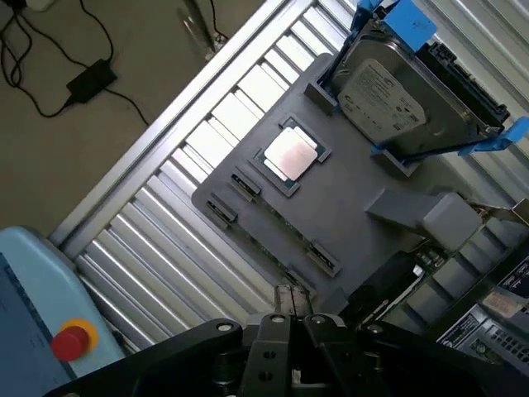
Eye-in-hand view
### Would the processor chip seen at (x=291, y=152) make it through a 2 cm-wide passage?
No.

